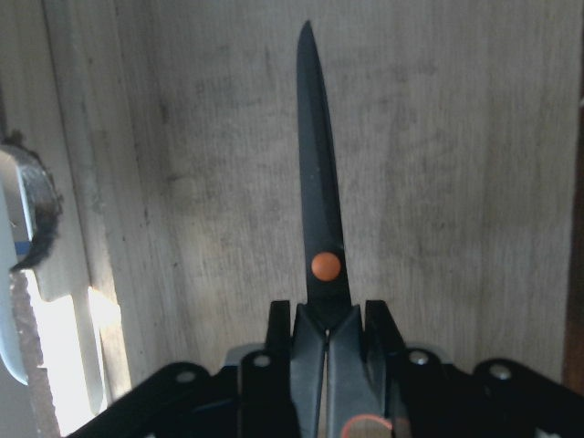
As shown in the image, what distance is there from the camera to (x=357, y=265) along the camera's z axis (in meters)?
0.19

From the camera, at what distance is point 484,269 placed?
193 millimetres

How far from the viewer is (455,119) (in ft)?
0.61

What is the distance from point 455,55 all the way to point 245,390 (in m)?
0.16

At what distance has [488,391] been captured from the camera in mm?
99

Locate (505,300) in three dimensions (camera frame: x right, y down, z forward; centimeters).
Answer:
(9.7, 3.8, 19.5)

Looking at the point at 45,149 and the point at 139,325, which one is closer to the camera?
the point at 45,149

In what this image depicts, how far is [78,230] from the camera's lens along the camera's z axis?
15.1 centimetres

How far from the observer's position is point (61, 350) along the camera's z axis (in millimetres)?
141

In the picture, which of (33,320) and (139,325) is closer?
(33,320)

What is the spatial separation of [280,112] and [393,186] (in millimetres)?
60

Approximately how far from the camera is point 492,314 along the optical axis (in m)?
0.20

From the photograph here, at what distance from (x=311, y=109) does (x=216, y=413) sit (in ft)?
0.30

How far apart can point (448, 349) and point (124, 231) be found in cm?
15.4

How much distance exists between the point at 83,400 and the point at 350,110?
153 millimetres

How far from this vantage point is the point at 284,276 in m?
0.20

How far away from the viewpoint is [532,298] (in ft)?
0.64

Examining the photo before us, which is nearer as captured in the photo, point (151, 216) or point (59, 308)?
point (59, 308)

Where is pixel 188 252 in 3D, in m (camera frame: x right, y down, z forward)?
(-0.049, 0.016, 0.192)

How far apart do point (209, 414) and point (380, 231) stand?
0.381ft

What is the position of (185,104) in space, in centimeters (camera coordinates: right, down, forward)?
(-4.8, -4.9, 18.2)
